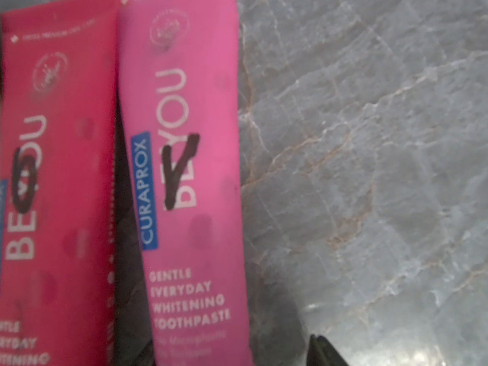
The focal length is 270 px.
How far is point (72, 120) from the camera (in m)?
0.09
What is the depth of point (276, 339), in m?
0.10
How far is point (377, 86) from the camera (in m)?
0.10
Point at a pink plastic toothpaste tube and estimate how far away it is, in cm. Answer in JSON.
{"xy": [178, 22], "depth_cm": 8.8}
